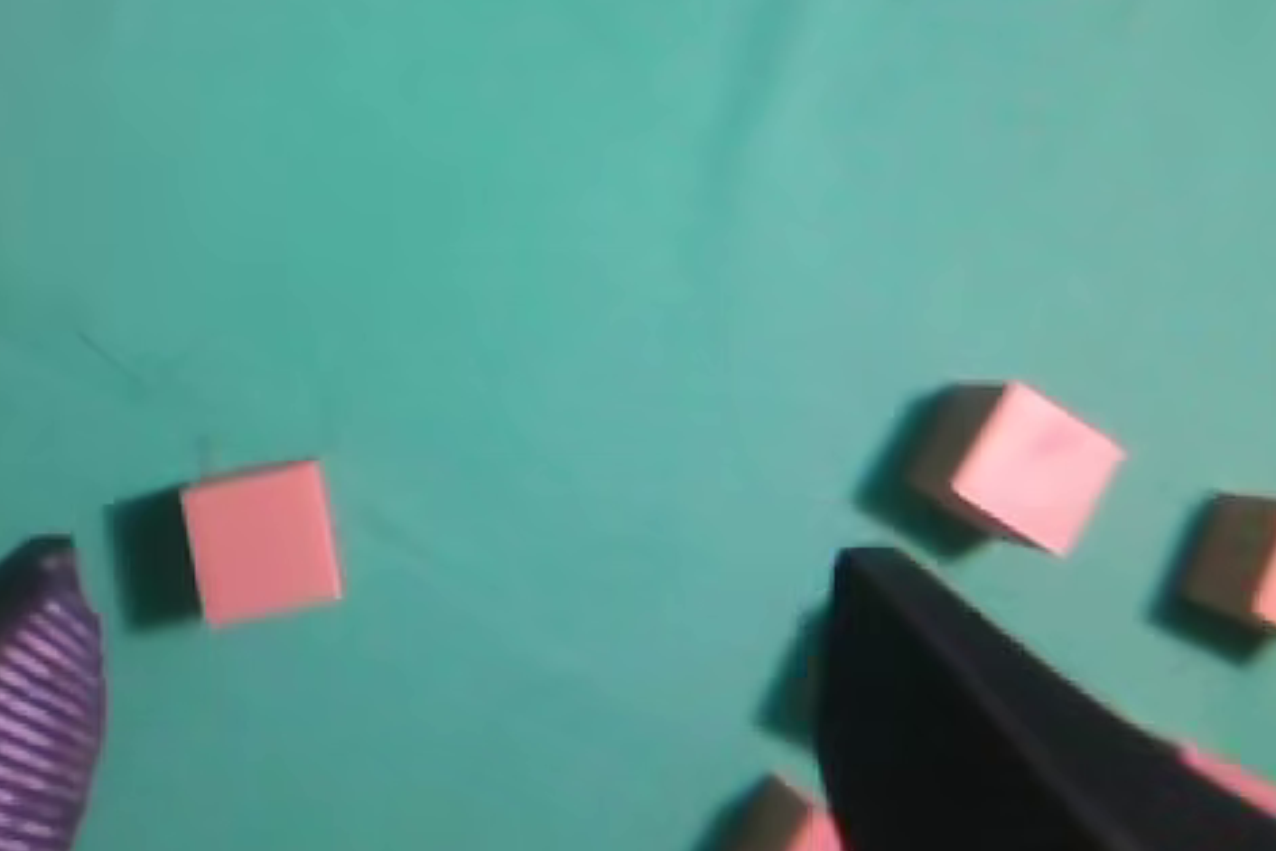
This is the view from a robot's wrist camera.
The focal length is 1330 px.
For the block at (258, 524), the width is 3.0 centimetres.
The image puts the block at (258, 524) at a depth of 28.4 centimetres.
